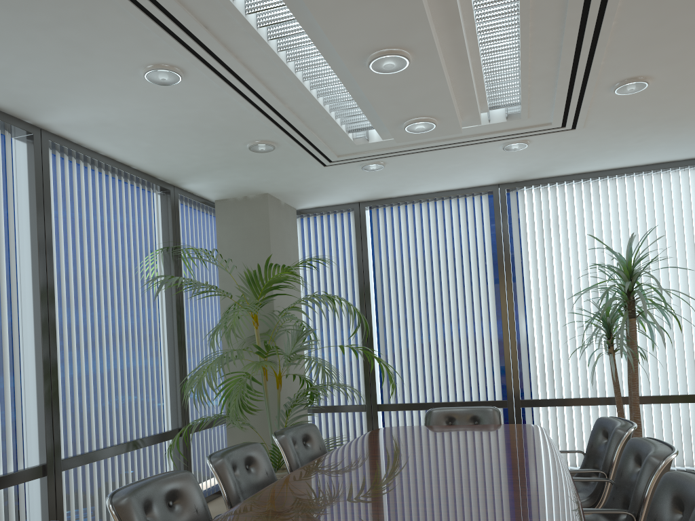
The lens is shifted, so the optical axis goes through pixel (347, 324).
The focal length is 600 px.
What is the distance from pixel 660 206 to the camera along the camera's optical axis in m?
5.92

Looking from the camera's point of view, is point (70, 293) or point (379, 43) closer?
point (379, 43)

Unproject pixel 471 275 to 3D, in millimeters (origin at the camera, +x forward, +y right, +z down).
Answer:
(6475, 1340, -531)

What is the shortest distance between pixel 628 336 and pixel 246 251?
3743 millimetres

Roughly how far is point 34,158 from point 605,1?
354 centimetres

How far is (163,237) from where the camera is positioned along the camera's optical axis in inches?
219

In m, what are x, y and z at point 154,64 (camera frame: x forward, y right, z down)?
(3.28, -1.06, -1.42)

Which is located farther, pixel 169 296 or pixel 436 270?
pixel 436 270

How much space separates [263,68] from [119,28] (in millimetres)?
804

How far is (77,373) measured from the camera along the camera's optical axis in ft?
14.5

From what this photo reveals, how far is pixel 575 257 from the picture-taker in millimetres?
6134

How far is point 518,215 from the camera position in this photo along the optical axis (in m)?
6.35

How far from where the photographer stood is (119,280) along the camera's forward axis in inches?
196

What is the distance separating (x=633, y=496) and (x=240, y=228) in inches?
178

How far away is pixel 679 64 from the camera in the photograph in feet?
12.0

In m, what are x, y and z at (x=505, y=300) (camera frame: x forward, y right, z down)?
(6.22, 1.64, -0.25)

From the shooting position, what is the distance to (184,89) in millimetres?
3614

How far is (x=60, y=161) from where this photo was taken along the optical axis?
4.43 m

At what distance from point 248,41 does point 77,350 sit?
2.63 m

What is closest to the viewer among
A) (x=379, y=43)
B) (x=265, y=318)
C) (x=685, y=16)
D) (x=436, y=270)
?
(x=379, y=43)

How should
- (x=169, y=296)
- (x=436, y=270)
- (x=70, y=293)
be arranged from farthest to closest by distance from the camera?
(x=436, y=270), (x=169, y=296), (x=70, y=293)

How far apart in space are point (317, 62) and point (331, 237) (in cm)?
350
